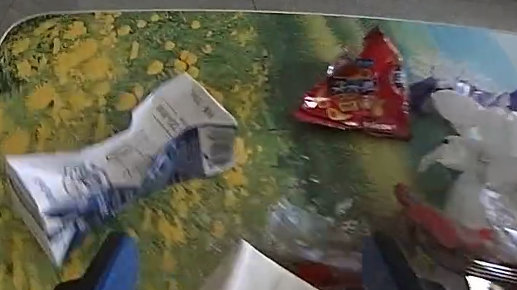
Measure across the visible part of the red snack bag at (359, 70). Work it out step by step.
Physical span: about 6.8 cm
Edge pixels: (350, 131), (366, 32)
Span in the image = sqrt((366 - 350)^2 + (131 - 32)^2) = 100 px
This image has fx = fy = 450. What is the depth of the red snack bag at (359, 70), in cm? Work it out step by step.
Depth = focal length * physical span / span in the image = 450 * 6.8 / 100 = 30.6 cm
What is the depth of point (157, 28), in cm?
37.5
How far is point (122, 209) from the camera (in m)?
0.24
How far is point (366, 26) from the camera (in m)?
0.41
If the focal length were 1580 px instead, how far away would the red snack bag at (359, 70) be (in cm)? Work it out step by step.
Depth = focal length * physical span / span in the image = 1580 * 6.8 / 100 = 107.4 cm
